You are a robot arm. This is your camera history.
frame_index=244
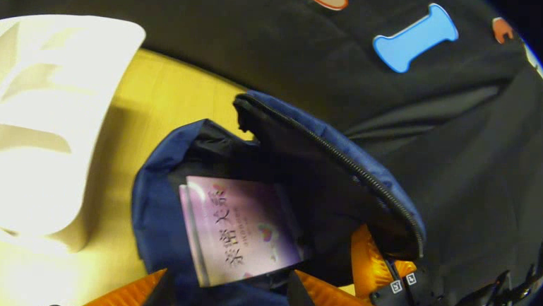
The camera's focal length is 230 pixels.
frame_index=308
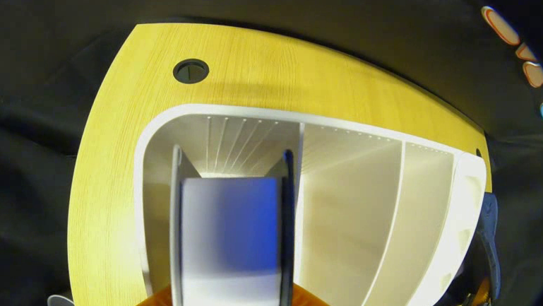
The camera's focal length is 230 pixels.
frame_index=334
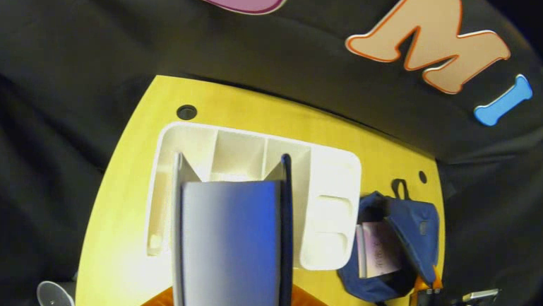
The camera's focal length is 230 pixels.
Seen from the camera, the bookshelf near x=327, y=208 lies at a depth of 0.384 m.
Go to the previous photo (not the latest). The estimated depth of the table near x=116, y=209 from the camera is 0.225 m.
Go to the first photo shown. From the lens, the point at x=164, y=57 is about 0.442 m away.
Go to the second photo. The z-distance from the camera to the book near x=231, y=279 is 0.062 m.
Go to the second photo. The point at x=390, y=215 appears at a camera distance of 0.144 m.
